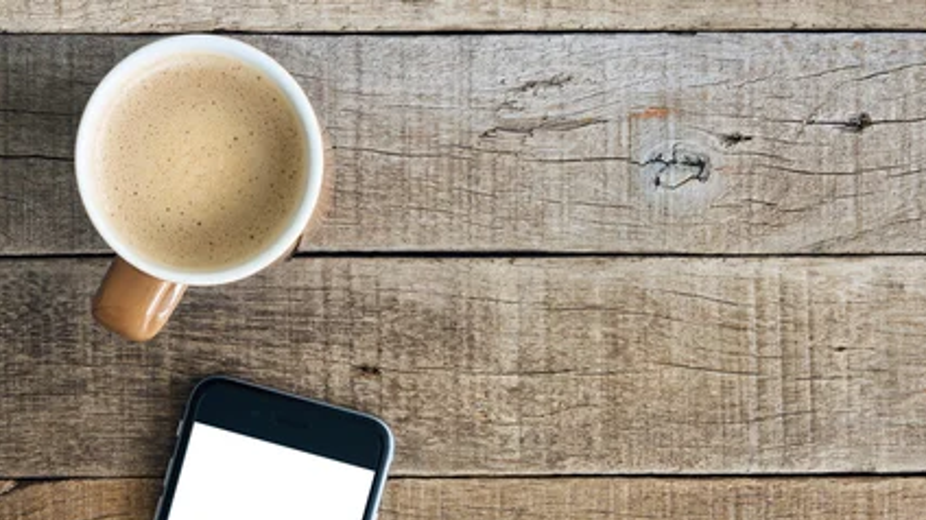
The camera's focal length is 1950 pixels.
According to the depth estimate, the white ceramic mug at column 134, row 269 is 0.588 meters from the camera.
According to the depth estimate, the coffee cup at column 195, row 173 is 0.590 meters from the camera.
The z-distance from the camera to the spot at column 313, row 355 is 0.638 meters.
